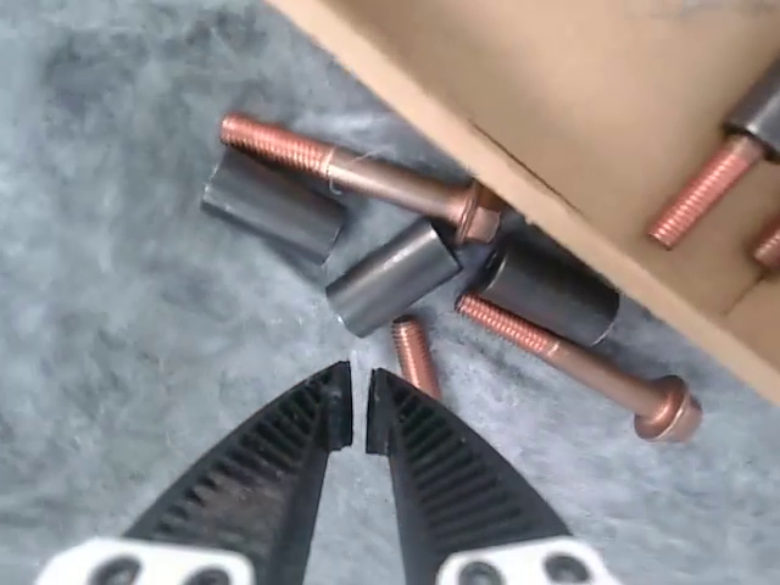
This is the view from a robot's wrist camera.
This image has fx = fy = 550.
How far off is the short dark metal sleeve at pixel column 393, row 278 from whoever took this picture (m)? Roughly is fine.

About 0.14 meters.

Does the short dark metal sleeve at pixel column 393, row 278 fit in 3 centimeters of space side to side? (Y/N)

Y

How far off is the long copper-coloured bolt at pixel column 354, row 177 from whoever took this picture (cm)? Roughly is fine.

Approximately 14 centimeters.

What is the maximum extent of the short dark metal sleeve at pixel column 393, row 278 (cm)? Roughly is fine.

It measures roughly 3 centimeters.

